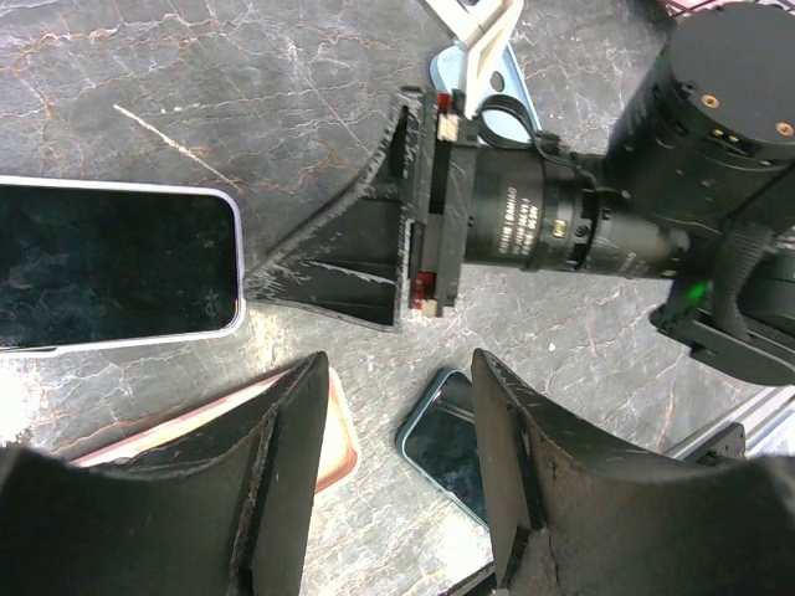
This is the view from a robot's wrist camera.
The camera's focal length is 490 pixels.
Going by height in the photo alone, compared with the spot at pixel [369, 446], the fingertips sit higher.
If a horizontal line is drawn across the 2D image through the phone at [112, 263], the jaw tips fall below it.
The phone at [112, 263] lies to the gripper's left.
